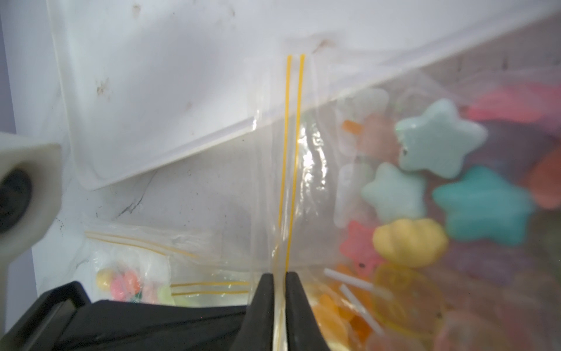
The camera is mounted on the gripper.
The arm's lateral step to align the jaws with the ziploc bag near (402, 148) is five centimetres right.
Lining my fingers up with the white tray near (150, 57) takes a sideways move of ten centimetres left.
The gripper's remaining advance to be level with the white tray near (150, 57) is eleven centimetres.
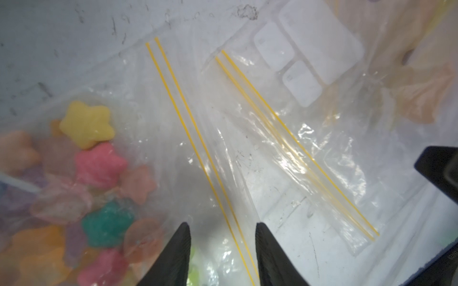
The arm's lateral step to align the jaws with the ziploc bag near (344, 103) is ten centimetres right.
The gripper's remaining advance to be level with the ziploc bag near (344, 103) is seven centimetres.
